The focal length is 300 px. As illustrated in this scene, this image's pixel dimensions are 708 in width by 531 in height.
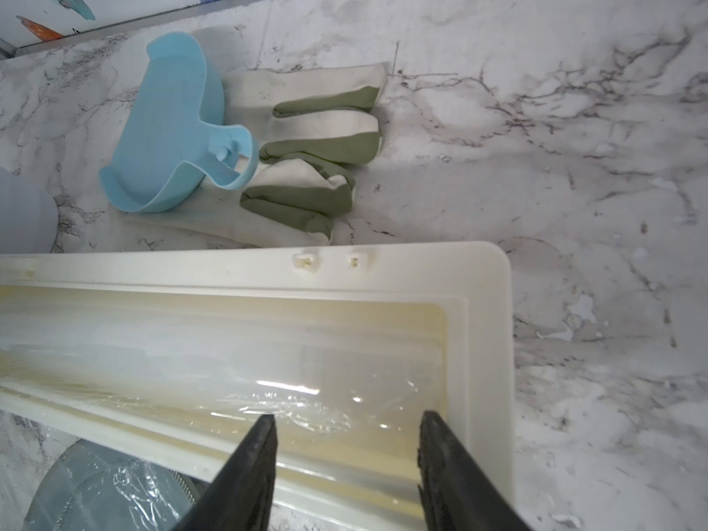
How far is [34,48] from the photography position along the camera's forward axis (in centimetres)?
43.1

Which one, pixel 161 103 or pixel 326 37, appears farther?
pixel 161 103

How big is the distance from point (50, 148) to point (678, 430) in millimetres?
579

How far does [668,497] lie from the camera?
0.134m

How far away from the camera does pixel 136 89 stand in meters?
0.300

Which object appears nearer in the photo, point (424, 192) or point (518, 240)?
point (518, 240)

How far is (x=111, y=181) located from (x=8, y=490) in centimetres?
29.6

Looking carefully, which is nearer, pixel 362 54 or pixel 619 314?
pixel 619 314

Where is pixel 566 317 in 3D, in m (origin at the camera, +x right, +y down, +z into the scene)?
(0.106, 0.024, 0.154)

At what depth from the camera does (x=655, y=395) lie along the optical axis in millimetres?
140

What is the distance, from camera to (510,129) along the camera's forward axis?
0.578 feet

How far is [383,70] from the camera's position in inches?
8.01

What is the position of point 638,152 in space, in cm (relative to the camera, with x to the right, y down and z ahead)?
(14.2, -5.3, 15.5)

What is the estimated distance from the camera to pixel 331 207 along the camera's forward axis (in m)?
0.194

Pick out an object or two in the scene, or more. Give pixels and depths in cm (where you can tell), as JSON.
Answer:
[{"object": "box", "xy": [235, 266]}, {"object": "dish", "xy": [162, 138], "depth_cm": 25.7}, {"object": "gloves", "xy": [317, 151], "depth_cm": 20.3}]

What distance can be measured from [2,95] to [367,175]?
58.4 centimetres

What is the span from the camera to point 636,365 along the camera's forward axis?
14.3 cm

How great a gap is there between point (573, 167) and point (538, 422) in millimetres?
124
